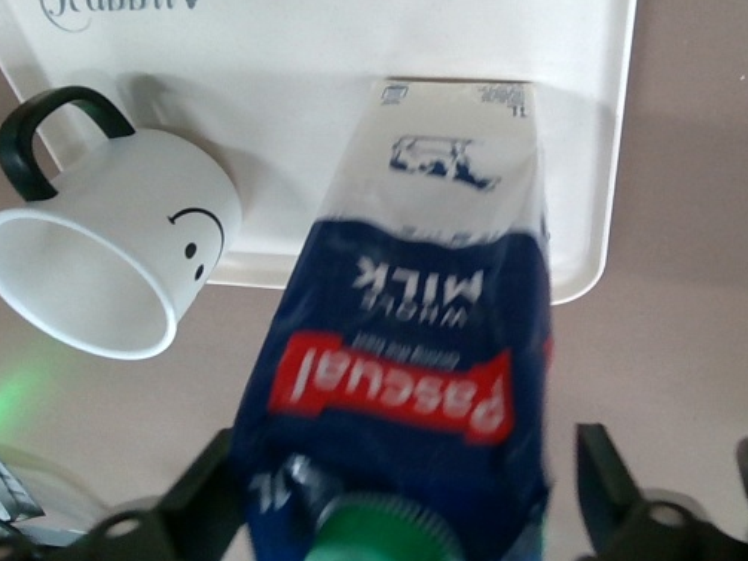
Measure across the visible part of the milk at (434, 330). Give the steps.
Actual span ≈ 7.4 cm
Opposite edges: (269, 330), (550, 330)
Span in pixels = 550 - 269 = 281 px
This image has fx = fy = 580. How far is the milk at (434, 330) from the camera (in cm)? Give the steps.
Distance = focal length · actual span / span in pixels = 580 · 7.4 / 281 = 15.3 cm
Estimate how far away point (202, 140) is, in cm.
31.1
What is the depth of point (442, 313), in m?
0.150
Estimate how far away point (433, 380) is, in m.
0.135
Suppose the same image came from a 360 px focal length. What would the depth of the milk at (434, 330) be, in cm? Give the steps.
Distance = focal length · actual span / span in pixels = 360 · 7.4 / 281 = 9.5 cm
